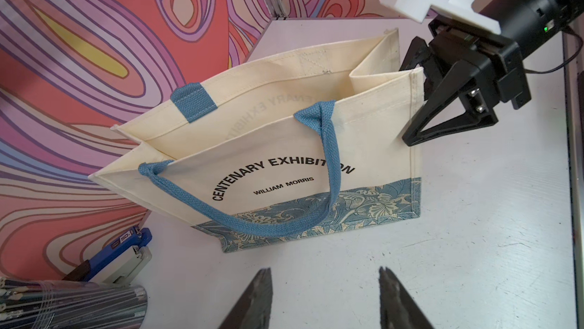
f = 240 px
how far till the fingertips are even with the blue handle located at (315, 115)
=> 12.9 cm or so.
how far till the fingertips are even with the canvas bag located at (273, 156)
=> 14.8 cm or so.
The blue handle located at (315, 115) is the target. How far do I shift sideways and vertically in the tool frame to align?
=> Move 0.6 cm to the left and 2.0 cm up.
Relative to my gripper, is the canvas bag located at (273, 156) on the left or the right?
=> Left for the canvas bag located at (273, 156).
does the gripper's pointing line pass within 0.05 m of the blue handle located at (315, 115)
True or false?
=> True
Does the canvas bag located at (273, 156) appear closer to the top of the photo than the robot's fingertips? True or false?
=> True.
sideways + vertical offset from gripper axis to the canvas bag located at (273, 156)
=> Aligning the claw with the canvas bag located at (273, 156) in the gripper frame takes 5.0 cm to the left and 2.6 cm down.
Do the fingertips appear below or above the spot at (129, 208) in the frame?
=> The fingertips appear below the spot at (129, 208) in the frame.
